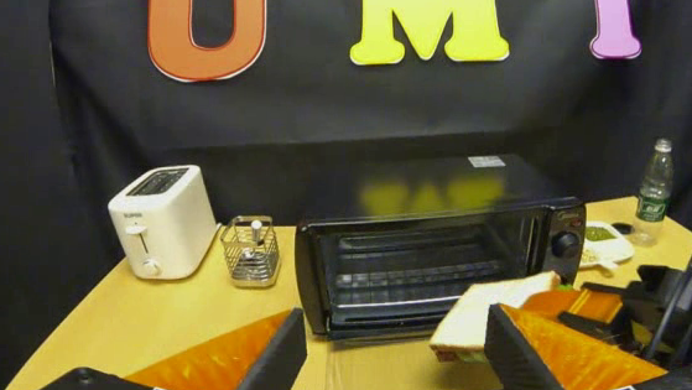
<question>Is the spot at x=281, y=364 less than 2 in from the camera?</question>
<answer>nope</answer>
<question>Is the spot at x=160, y=37 less than 13 in from the camera?</question>
<answer>nope</answer>
<question>Is the white toaster located at x=161, y=219 less than 9 in from the camera?</question>
<answer>nope</answer>
<question>Is the black electric oven located at x=430, y=248 less than 10 in from the camera?</question>
<answer>nope</answer>
